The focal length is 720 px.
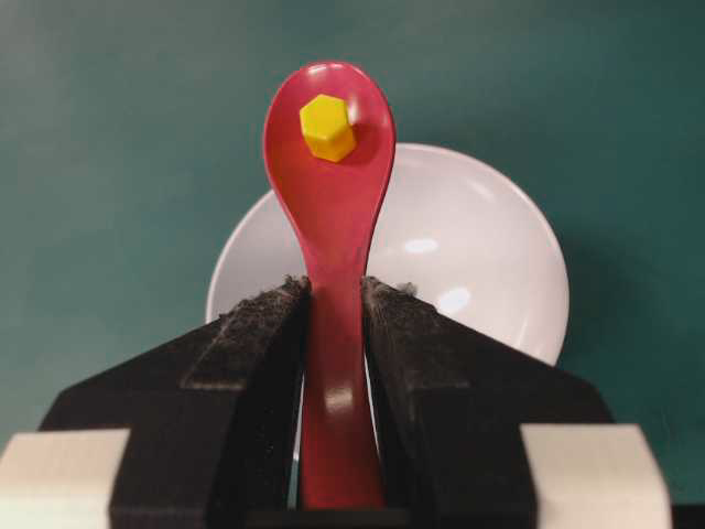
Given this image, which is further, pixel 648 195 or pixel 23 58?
pixel 23 58

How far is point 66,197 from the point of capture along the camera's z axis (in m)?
0.46

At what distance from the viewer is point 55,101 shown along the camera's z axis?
1.659 ft

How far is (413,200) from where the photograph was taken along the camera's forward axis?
364 mm

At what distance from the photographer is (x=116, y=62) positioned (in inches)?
20.24

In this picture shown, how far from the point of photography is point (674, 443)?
0.32 m

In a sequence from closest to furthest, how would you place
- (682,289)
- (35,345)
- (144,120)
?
(682,289) < (35,345) < (144,120)

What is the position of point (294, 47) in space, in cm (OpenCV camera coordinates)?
(-3.7, -15.5, 48.7)

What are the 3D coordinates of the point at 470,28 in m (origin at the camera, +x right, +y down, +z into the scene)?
(0.079, -0.161, 0.465)

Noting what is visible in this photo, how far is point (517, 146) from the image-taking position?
1.357 ft

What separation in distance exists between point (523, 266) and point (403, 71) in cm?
18.8

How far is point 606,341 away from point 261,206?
18.1 cm

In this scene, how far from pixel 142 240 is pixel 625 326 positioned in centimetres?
27.6

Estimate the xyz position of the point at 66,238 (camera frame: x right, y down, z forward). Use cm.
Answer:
(-17.4, -2.3, 44.2)

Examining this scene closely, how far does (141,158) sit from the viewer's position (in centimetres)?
46.4

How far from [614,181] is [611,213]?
0.02 meters

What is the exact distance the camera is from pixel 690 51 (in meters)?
0.42

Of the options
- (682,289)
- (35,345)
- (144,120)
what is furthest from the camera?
(144,120)

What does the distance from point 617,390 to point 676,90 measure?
0.19 m

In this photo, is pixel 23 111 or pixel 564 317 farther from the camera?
pixel 23 111

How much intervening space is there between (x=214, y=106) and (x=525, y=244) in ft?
0.81

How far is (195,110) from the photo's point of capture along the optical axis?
0.48 meters
